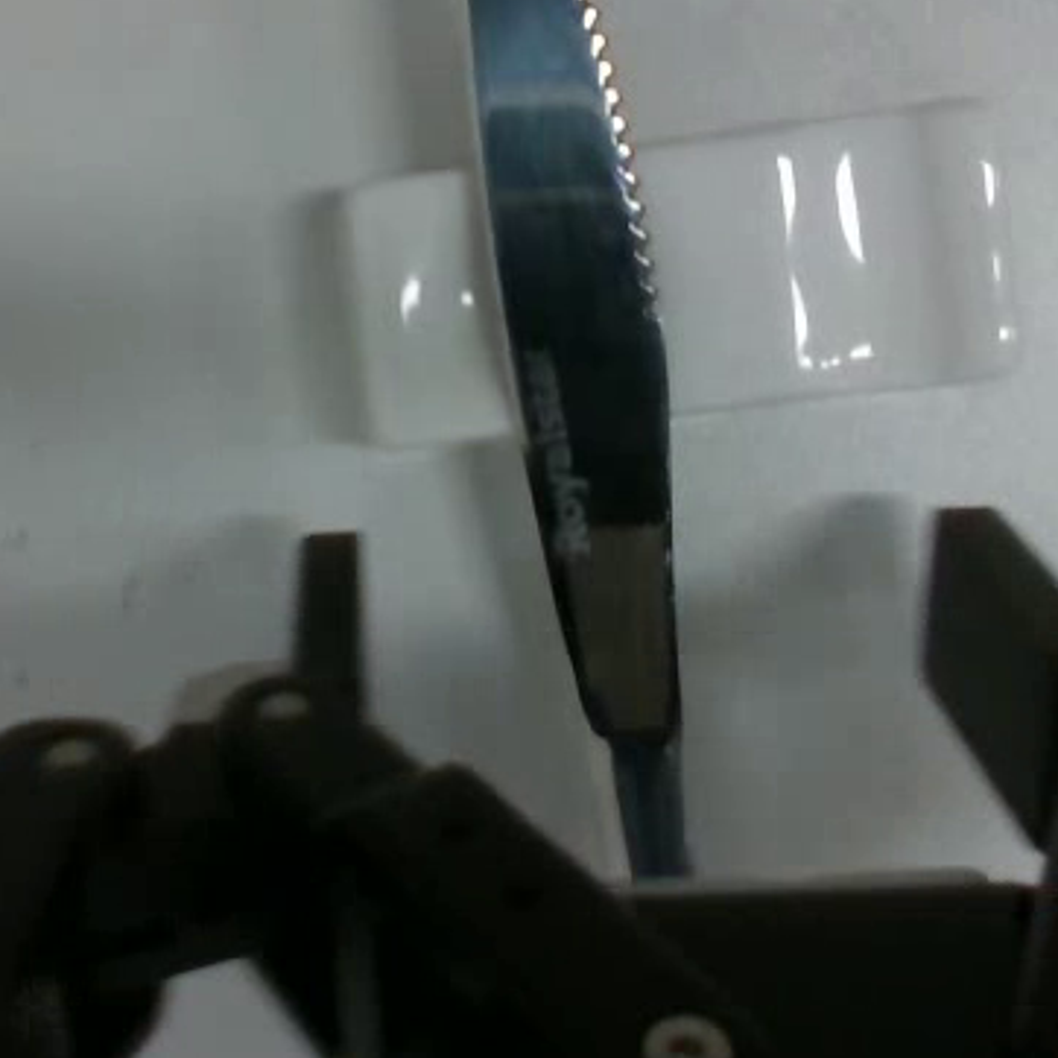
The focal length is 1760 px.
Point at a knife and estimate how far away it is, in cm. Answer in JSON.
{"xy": [568, 255], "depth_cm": 19.3}
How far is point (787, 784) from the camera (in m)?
0.214
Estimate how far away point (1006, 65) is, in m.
0.210
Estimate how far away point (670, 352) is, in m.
0.200
